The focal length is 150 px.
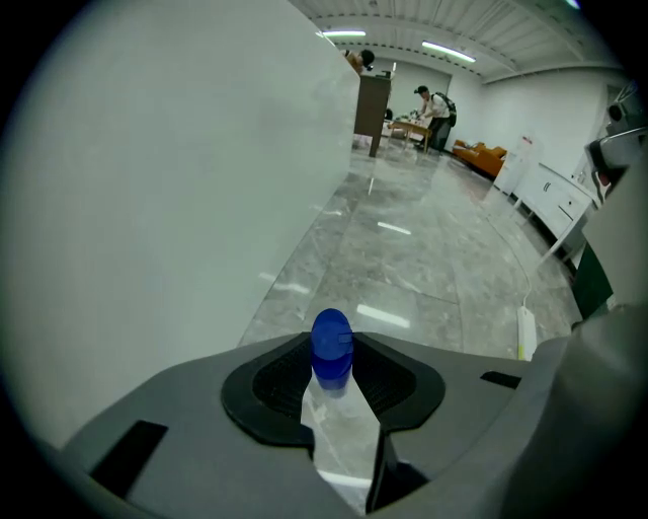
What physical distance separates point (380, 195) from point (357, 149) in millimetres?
1205

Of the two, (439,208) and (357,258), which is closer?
(357,258)

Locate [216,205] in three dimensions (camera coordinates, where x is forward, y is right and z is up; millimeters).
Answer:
(165, -143, 69)

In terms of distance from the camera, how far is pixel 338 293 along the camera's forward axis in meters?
0.383

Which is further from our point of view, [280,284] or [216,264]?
[280,284]

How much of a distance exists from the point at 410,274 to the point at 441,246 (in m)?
0.239

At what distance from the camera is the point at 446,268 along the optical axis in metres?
0.454

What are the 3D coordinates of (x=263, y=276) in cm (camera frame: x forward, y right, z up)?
(33.3, -14.7, -3.9)

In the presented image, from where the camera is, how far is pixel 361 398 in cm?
23.4

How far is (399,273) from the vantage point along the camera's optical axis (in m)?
0.432

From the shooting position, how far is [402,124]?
2.022 meters

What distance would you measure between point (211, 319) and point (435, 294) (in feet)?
1.746

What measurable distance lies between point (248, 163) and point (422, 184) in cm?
118.8

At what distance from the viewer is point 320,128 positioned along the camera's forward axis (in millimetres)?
362

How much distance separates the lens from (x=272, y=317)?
333mm

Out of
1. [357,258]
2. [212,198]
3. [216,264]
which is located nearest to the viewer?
[212,198]

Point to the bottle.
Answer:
[331,348]

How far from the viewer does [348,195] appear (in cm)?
73.0
